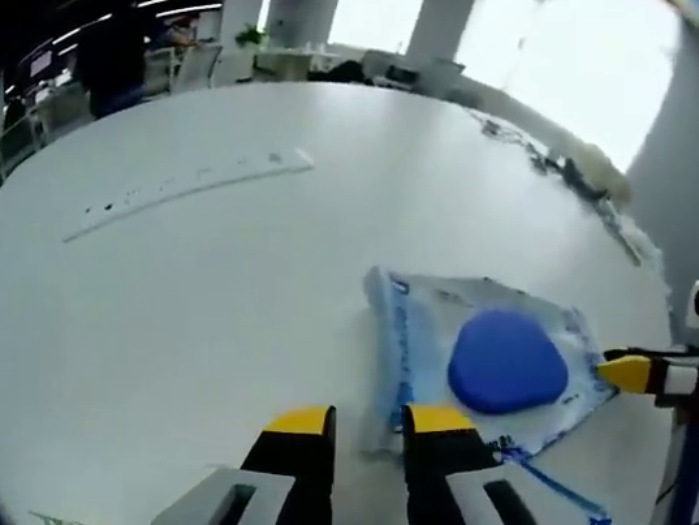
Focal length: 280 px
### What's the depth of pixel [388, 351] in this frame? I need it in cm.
13.4 centimetres or so.

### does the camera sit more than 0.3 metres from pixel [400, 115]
yes

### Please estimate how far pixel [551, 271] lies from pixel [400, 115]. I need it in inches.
It comes to 19.6 inches.

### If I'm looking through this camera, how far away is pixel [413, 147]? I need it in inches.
Roughly 16.6 inches.

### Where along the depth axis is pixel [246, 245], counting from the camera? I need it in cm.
Close to 20.0 centimetres.

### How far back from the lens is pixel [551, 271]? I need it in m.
Pixel [551, 271] sits about 0.263 metres away.

